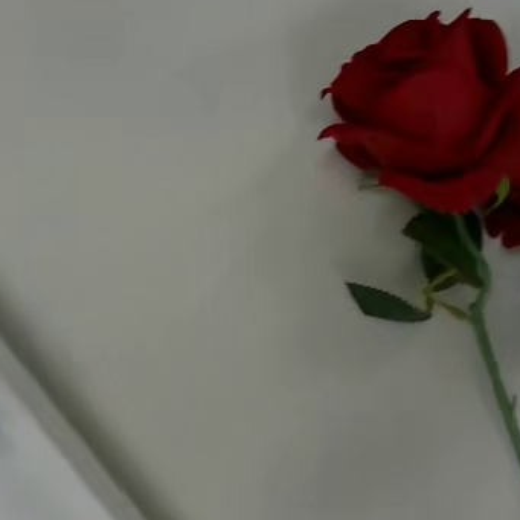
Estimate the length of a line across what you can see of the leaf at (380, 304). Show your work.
Actual size: about 4.4 cm
Edge pixels: (352, 297), (429, 317)
Apparent size = sqrt((429 - 352)^2 + (317 - 297)^2) = 80 px
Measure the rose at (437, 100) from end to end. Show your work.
Actual size: about 7.9 cm
Edge pixels: (379, 181), (494, 24)
Apparent size = sqrt((494 - 379)^2 + (181 - 24)^2) = 195 px
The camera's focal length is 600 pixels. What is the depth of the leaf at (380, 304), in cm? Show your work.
Depth = focal length * actual size / apparent size = 600 * 4.4 / 80 = 33.0 cm
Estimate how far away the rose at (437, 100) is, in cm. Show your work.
Depth = focal length * actual size / apparent size = 600 * 7.9 / 195 = 24.3 cm
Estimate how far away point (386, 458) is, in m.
0.325
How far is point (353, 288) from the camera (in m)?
0.310
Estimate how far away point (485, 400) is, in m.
0.334
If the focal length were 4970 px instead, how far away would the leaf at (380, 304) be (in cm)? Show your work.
Depth = focal length * actual size / apparent size = 4970 * 4.4 / 80 = 273.4 cm
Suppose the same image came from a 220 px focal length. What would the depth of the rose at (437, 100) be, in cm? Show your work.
Depth = focal length * actual size / apparent size = 220 * 7.9 / 195 = 8.9 cm
